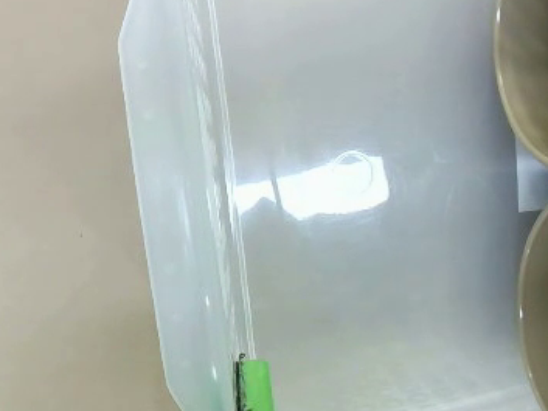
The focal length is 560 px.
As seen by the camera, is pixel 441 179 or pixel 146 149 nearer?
pixel 146 149

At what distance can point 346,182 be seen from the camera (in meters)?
0.200

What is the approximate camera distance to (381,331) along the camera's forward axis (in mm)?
209

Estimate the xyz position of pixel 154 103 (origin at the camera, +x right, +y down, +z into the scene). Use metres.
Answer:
(-0.022, -0.019, 0.102)

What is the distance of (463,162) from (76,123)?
14.9cm

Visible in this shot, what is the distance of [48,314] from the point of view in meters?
0.222

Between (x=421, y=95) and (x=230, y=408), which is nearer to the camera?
(x=230, y=408)

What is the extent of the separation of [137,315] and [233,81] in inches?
4.00

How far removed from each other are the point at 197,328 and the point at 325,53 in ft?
0.389

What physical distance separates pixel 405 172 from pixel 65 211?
133 millimetres

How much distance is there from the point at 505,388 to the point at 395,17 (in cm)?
15.4

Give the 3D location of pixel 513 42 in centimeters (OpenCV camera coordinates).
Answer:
(8.4, -5.6, 17.9)

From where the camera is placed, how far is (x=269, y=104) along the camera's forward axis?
19.4 cm

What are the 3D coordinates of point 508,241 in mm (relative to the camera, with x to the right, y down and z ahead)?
(92, 13, 208)

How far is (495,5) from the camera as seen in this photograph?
0.580 ft

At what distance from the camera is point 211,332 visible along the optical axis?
0.117 m

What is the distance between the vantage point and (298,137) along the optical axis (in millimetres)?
196

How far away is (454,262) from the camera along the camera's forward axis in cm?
20.7

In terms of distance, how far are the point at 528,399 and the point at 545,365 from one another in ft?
0.134

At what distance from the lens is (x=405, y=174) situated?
201 mm

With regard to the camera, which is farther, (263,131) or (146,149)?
(263,131)
